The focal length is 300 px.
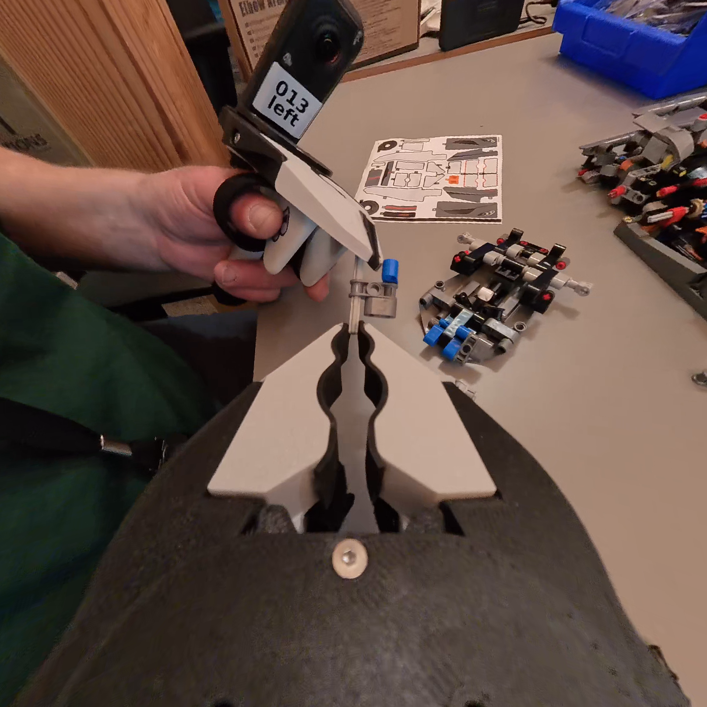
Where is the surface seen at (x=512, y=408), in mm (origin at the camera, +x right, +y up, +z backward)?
(101, -35, -188)

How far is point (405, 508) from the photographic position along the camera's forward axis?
72 mm

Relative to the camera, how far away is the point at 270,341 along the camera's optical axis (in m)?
0.243

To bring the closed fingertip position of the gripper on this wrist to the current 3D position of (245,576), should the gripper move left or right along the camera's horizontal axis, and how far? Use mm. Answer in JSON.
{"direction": "left", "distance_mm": 18}

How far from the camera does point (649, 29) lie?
1.024 ft

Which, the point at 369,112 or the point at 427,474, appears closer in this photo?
the point at 427,474

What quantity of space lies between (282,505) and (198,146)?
2.003ft

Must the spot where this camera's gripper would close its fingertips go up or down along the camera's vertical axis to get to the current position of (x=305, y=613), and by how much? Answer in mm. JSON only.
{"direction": "down", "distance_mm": 53}

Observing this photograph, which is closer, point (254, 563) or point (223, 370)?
point (254, 563)

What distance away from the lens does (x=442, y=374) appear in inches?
8.13

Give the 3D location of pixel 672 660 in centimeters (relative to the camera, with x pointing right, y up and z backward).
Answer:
(13.4, -12.9, -12.5)

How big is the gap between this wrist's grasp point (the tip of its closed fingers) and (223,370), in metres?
0.215

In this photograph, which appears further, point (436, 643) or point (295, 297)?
point (295, 297)

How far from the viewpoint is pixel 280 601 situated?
4.5 cm

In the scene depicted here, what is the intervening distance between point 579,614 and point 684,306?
264mm

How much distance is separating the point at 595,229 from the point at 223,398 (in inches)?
14.55

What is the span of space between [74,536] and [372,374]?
16.1cm

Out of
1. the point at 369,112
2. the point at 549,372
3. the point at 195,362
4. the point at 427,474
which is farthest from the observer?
the point at 369,112

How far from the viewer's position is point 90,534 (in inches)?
5.67

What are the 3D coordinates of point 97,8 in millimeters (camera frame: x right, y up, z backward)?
(-298, 401, -345)

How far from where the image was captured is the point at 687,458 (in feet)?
0.527

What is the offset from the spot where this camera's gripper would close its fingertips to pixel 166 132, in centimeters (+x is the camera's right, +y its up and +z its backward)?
(-28.4, 32.1, -29.7)

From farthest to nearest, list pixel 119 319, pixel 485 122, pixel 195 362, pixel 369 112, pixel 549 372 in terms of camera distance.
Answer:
pixel 369 112 > pixel 485 122 > pixel 195 362 > pixel 119 319 > pixel 549 372

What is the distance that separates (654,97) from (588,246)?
263 mm

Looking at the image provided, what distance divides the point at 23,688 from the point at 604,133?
0.575m

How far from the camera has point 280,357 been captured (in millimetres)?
234

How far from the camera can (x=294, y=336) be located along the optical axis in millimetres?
242
